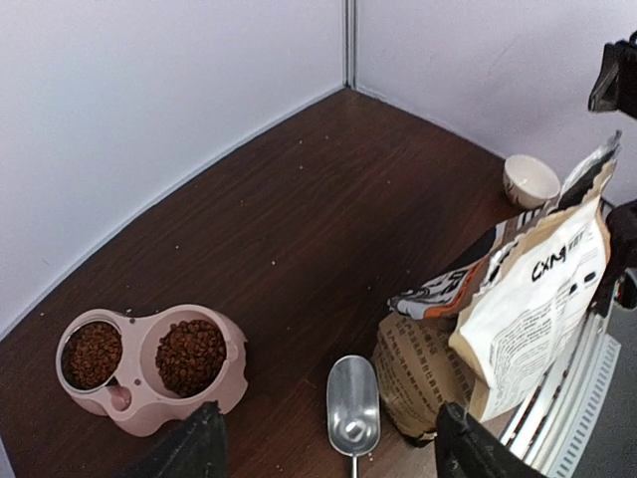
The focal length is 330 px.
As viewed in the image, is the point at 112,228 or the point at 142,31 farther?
the point at 112,228

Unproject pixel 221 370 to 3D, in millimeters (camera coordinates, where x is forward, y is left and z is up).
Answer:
(365, 125, -143)

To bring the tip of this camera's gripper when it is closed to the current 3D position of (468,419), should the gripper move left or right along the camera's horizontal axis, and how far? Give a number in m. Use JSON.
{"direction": "right", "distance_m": 0.037}

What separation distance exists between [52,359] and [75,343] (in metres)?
0.100

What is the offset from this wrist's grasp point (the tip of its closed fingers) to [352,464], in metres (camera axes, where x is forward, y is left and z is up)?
(0.235, -0.028, -0.192)

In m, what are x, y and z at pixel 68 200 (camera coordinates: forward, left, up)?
(0.475, 0.467, 0.088)

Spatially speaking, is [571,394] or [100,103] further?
[100,103]

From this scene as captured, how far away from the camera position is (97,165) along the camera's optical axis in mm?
493

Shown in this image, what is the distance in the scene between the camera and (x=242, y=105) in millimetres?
674

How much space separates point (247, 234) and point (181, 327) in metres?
0.198

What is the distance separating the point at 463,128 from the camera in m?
0.747

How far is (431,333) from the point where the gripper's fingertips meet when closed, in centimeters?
19.1

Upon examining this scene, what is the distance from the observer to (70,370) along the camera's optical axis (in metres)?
0.363

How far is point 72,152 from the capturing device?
44.1 centimetres

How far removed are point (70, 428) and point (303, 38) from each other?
89.9 cm

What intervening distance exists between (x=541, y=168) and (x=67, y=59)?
0.859 metres

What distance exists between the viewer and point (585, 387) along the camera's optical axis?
1.188 ft

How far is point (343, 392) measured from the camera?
0.344m

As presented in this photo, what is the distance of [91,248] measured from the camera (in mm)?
547

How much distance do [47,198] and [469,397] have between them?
0.665 metres

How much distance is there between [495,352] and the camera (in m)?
0.202

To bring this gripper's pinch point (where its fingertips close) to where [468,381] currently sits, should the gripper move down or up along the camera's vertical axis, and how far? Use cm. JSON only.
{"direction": "down", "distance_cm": 4.6}

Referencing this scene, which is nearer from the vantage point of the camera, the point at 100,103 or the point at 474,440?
the point at 474,440

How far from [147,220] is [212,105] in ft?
0.878

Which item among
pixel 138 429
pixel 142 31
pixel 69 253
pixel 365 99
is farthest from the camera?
pixel 365 99

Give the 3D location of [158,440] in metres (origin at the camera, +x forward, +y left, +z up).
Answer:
(0.354, 0.222, -0.251)

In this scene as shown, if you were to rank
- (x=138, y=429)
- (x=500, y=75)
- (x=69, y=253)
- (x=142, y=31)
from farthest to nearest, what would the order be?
(x=500, y=75), (x=69, y=253), (x=142, y=31), (x=138, y=429)
